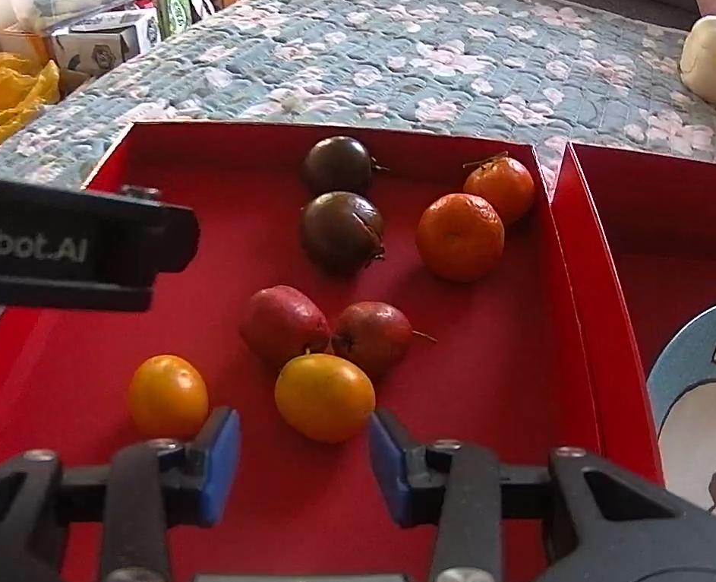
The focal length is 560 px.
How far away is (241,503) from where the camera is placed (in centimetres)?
19.2

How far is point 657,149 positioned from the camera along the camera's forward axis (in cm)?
36.6

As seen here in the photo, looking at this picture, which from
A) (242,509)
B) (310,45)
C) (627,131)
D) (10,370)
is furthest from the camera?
(310,45)

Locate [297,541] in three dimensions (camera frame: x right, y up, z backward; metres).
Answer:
(-0.020, -0.087, -0.183)

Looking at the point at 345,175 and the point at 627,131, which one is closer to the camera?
the point at 345,175

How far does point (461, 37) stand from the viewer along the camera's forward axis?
0.484 metres

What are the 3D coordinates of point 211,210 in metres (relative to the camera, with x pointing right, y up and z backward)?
(-0.080, 0.044, -0.301)

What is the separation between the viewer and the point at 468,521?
0.236ft

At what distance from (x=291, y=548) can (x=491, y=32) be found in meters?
0.491

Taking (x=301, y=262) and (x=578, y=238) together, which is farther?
(x=301, y=262)

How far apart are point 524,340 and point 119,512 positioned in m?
0.207

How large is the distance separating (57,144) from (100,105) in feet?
0.198

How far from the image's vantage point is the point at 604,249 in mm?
195

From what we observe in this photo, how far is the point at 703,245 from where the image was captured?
27.0 cm

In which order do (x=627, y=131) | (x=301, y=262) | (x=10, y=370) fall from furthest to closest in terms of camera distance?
(x=627, y=131), (x=301, y=262), (x=10, y=370)

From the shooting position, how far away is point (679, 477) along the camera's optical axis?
189 mm

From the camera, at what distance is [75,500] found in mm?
79

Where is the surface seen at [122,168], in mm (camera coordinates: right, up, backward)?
(-139, 74, -311)

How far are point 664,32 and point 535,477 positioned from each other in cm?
65.4

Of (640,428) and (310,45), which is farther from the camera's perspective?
(310,45)

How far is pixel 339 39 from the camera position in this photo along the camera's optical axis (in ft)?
1.553

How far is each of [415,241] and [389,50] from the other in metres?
0.264

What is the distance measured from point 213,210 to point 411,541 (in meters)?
0.203
